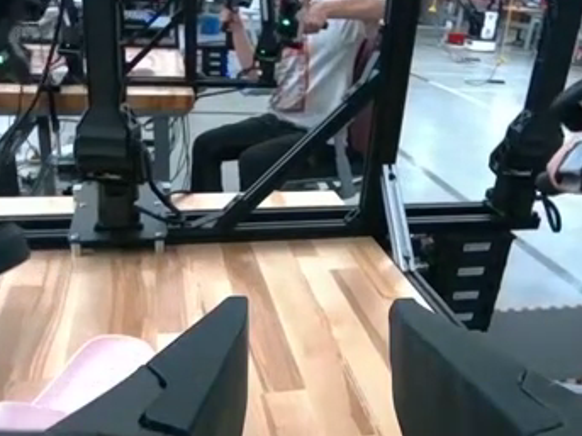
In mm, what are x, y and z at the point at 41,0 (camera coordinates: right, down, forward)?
(-152, -132, 331)

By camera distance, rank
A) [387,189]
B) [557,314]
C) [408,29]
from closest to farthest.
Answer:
[408,29] → [387,189] → [557,314]

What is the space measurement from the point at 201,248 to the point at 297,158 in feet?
0.595

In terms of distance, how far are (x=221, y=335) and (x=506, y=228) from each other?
0.876 meters

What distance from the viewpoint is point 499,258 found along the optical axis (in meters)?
0.901

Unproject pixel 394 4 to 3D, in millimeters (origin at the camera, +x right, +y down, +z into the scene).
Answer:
(129, -267, 694)

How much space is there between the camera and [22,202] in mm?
831

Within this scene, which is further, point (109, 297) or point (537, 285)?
point (537, 285)

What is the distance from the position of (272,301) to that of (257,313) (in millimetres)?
32

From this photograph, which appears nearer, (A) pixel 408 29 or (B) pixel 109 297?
(B) pixel 109 297

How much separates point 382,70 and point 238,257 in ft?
1.023

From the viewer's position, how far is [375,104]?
2.455ft

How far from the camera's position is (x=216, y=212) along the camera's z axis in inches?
30.87

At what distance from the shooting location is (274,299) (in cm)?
65.4

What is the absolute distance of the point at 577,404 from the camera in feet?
0.210

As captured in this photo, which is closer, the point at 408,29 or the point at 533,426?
the point at 533,426

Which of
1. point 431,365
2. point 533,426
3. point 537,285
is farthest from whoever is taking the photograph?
point 537,285

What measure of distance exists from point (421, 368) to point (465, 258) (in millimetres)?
844

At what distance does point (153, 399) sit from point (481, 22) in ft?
17.777

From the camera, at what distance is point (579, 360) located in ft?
6.929

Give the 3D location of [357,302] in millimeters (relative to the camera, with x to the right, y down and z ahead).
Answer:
(79, 102, 660)

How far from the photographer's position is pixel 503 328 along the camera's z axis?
229.1 cm

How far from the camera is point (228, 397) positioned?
84mm
